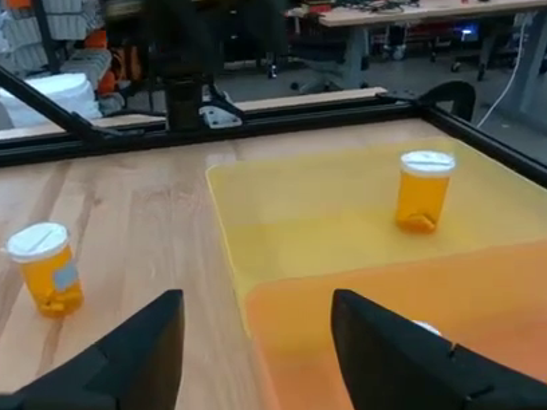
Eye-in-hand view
1. Estimate the left/right move needed to align the gripper with the loose bottles. In cm, please. Use signs: + is right.
-13.9
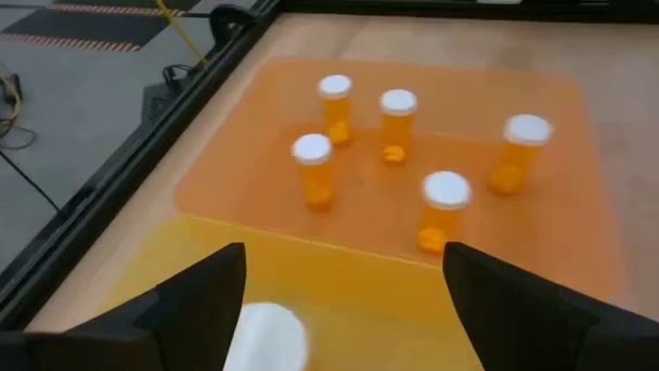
2. Estimate the left/right move needed to align the gripper with the white cap at x=266, y=342. In cm, please. Count right as positive.
-3.2
